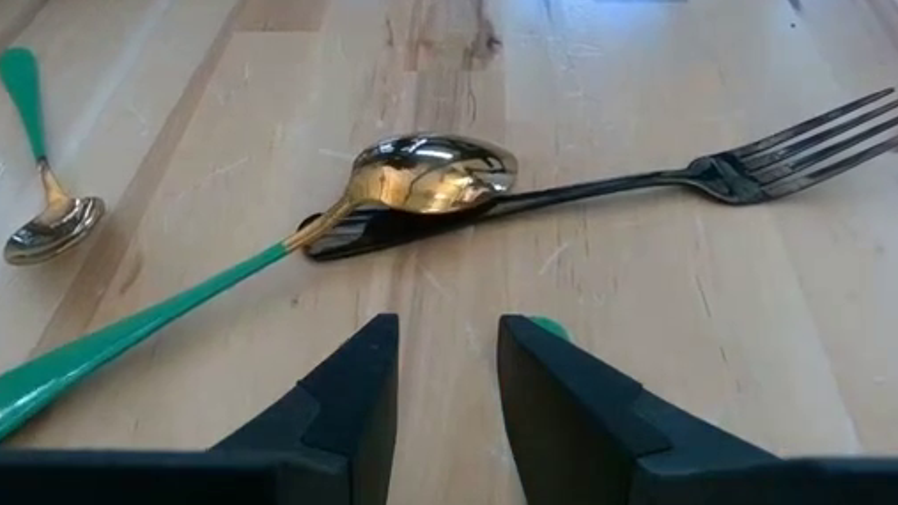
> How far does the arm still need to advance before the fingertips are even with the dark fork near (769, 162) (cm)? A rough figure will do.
In the pointing direction, the distance still to close between the jaws and the dark fork near (769, 162) is 10cm.
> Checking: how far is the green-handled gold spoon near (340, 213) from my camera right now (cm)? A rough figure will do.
The green-handled gold spoon near (340, 213) is at a depth of 19cm.
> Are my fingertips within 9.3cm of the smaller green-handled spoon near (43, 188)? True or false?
false
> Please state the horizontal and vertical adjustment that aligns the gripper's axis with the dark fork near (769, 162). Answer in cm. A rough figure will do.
To face the dark fork near (769, 162) head-on, the hand should translate 13cm to the right and 2cm up.
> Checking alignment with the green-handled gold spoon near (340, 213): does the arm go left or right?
The green-handled gold spoon near (340, 213) is positioned to the gripper's left.
